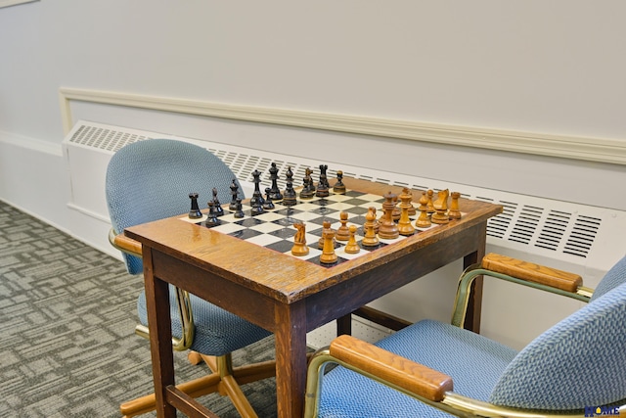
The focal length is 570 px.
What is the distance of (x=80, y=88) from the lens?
3674 millimetres

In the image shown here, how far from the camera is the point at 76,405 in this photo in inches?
79.4

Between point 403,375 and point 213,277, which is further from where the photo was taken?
point 213,277

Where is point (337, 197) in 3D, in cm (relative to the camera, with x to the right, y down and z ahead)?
(8, -4, 178)

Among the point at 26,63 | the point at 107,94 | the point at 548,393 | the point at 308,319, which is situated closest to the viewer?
the point at 548,393

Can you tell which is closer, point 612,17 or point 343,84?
point 612,17

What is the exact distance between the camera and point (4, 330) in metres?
2.57

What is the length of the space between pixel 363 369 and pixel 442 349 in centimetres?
41

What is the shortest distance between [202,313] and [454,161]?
98 centimetres

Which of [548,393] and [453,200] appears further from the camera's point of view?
[453,200]

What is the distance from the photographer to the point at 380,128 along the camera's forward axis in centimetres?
212

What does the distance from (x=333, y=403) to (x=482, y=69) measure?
1.18 meters

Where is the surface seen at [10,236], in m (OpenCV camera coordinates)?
(-2.04, 0.18, 3.86)

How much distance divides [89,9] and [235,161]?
158 cm

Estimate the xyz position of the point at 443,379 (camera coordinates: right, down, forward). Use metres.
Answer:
(0.22, 0.29, 0.97)

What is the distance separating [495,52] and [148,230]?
118cm

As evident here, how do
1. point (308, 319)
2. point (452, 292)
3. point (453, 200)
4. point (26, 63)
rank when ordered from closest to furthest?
point (308, 319) → point (453, 200) → point (452, 292) → point (26, 63)

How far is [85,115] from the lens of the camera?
371 centimetres

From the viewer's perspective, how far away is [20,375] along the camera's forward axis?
2205 mm

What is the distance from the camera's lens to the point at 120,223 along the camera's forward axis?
1760mm

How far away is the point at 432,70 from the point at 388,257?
0.92 metres

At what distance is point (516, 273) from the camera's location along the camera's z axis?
1.39 metres

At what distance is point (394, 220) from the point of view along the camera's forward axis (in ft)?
4.95
